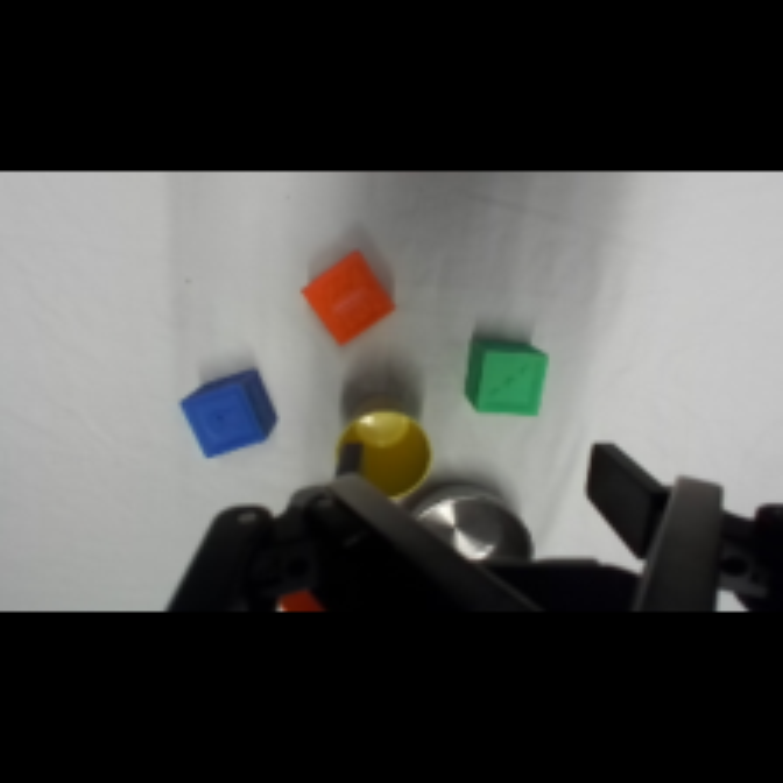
Determine whether the blue cube at pixel (228, 414) is narrower than 2.9 centimeters.
[a] Yes [b] No
b
So how far away from us is the yellow cup at pixel (382, 452) in this picture?
[a] 13.1 centimeters [b] 28.5 centimeters [c] 19.3 centimeters [d] 42.0 centimeters
d
Tell me the distance from the viewpoint to the blue cube at pixel (228, 414).
[a] 17.0 centimeters [b] 7.9 centimeters [c] 36.4 centimeters [d] 3.7 centimeters
c
